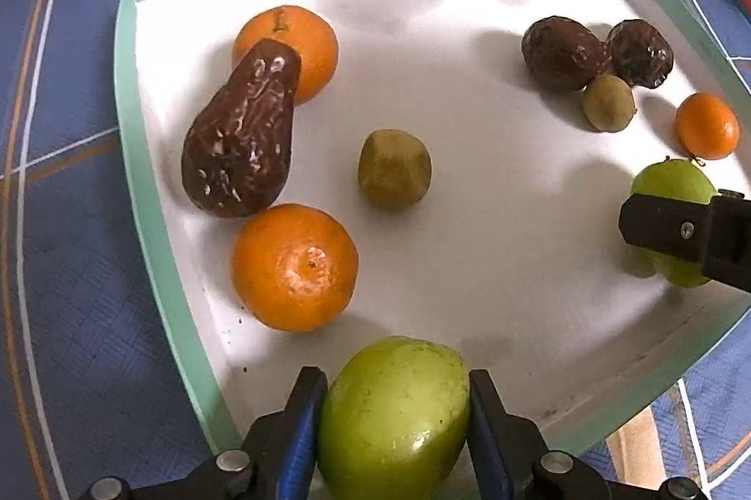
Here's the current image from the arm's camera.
Query: If you read the image row by row starting at the top edge, which of the small olive-brown fruit at (x=394, y=169) or the green fruit at (x=393, y=432) comes up first?
Result: the small olive-brown fruit
Query: Which way in the image should the wrinkled brown pear-shaped fruit at (x=241, y=136) be dragged so it ends up nearer the small olive-brown fruit at (x=394, y=169), left or right?
Result: right
Query: Does moving the small olive-brown fruit at (x=394, y=169) a short way to the right in the image take it farther from the wrinkled brown pear-shaped fruit at (x=241, y=136)?
Result: yes
